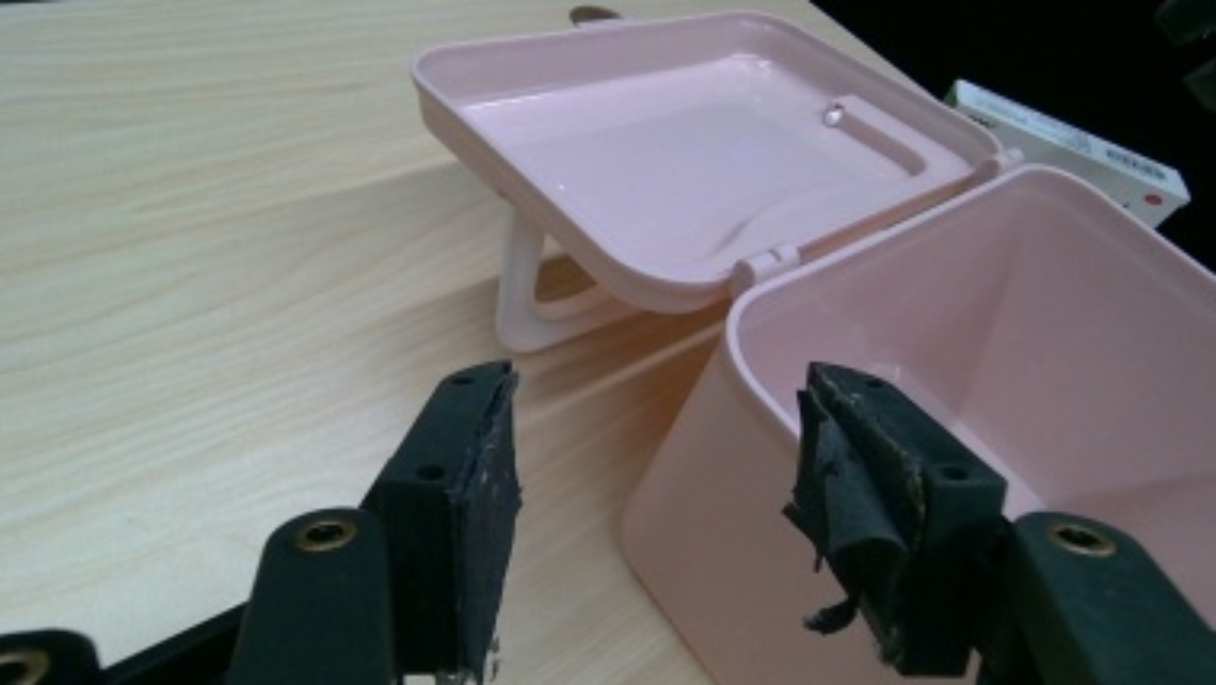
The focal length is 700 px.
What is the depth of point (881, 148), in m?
0.319
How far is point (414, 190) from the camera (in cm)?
36.6
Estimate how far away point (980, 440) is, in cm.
35.3
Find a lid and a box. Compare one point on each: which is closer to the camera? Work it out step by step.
Lid: at (702, 148), depth ≈ 29.8 cm
Box: at (1140, 184), depth ≈ 38.2 cm
Compare the depths: 29.8 < 38.2
Closer: lid
